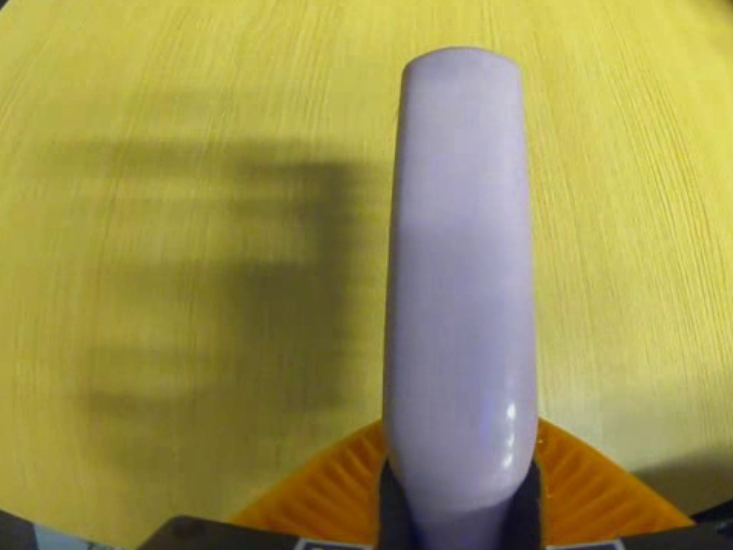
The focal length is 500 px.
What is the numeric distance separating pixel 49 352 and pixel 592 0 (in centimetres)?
44.8

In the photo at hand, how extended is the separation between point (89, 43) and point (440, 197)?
290mm

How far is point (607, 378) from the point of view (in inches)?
8.67

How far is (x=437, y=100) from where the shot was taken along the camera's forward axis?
121mm

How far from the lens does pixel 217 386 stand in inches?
8.34

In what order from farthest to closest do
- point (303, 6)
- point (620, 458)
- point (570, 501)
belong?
point (303, 6) > point (620, 458) > point (570, 501)

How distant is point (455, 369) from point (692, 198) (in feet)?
0.796

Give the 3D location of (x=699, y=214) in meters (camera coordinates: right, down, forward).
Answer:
(0.203, -0.036, 0.249)

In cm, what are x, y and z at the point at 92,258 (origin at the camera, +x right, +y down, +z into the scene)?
(-14.0, -0.3, 22.3)

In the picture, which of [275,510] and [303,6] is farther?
[303,6]

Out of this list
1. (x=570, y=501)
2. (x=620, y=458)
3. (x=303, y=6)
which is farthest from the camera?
(x=303, y=6)

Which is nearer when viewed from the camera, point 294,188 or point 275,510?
point 275,510

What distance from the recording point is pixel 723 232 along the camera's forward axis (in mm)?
246

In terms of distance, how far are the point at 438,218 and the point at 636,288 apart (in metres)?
0.176

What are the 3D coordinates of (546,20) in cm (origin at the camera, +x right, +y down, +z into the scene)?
(12.1, -20.0, 28.2)

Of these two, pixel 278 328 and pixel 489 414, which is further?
pixel 278 328

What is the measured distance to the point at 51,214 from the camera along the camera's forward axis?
228mm

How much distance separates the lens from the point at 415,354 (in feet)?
0.357

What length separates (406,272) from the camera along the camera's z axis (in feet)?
0.372

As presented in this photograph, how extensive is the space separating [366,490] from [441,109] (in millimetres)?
109

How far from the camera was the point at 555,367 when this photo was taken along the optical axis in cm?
22.1

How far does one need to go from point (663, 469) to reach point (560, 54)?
0.296 metres

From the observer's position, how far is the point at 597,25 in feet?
0.939
